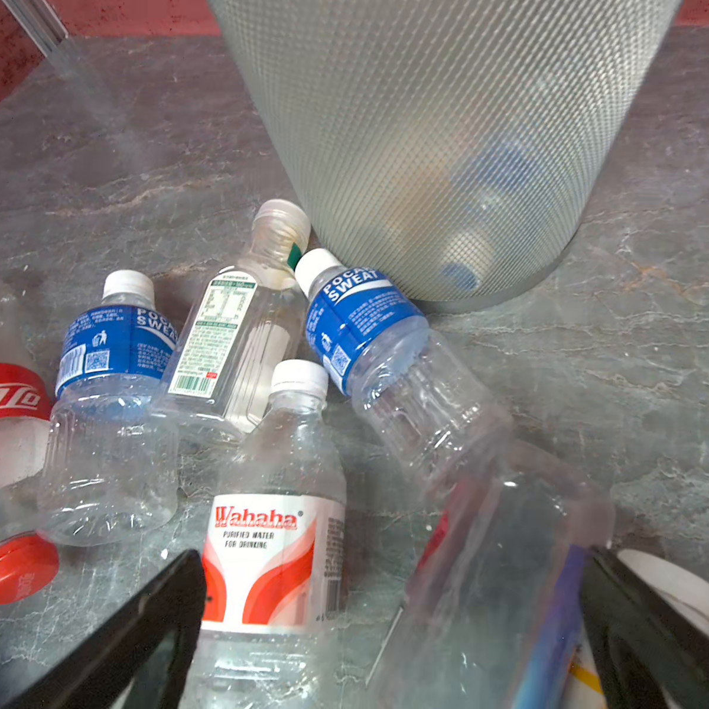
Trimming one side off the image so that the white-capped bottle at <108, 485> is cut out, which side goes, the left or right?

left

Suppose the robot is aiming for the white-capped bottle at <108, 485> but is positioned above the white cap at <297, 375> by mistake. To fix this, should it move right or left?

left

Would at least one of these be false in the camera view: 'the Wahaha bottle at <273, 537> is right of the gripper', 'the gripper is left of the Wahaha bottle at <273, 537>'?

yes

